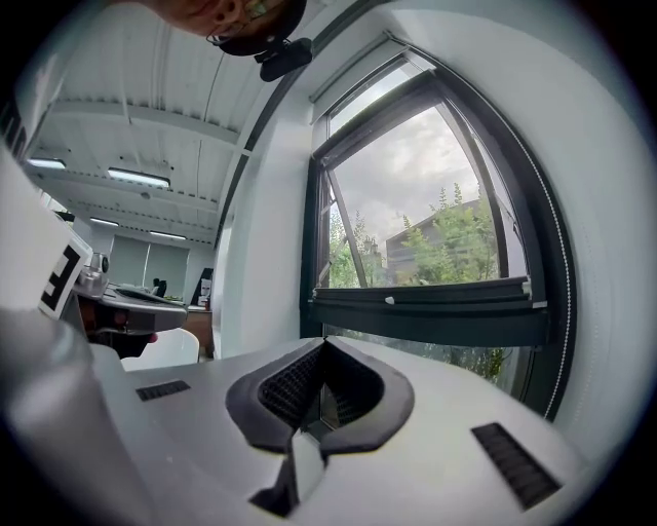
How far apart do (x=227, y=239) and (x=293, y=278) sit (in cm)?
289.5

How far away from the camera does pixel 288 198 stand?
0.666m

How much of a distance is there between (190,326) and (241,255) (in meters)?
2.450

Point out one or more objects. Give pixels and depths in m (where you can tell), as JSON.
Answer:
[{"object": "pale housing", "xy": [359, 75]}, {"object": "cross bar", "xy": [431, 301], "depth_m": 0.305}, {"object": "thin cord", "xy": [562, 258]}]

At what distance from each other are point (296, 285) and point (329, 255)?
0.751ft

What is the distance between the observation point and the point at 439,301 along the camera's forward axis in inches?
11.48

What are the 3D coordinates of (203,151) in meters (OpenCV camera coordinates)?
(-1.699, -1.513, 1.559)

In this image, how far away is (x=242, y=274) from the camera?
1.645 ft

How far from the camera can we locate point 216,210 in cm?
288.4

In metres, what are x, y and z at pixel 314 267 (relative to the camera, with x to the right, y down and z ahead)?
(-0.050, 0.029, 0.655)

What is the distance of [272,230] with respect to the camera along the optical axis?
0.593m

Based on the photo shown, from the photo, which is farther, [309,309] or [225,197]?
[225,197]

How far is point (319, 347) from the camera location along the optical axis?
0.099 meters

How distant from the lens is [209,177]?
6.837 ft

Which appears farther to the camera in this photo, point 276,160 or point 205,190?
point 205,190

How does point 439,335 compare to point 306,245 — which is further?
point 306,245

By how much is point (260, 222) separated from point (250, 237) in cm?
7.4

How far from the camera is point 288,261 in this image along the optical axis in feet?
2.056
